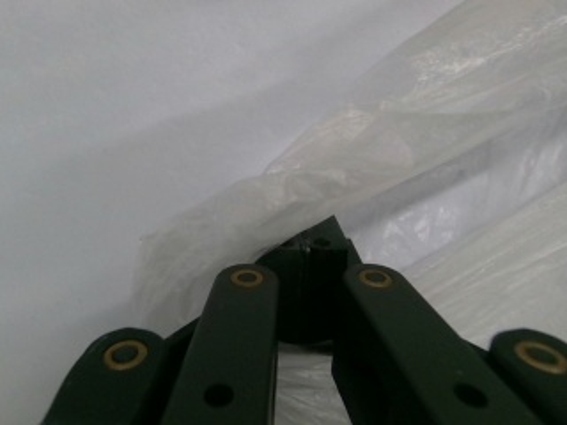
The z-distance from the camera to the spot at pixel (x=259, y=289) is 2.8 in.
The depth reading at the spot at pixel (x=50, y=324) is 3.6 in.
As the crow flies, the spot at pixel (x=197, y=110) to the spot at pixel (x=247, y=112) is 0.6 in.
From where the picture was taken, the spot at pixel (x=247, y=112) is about 4.5 in away.
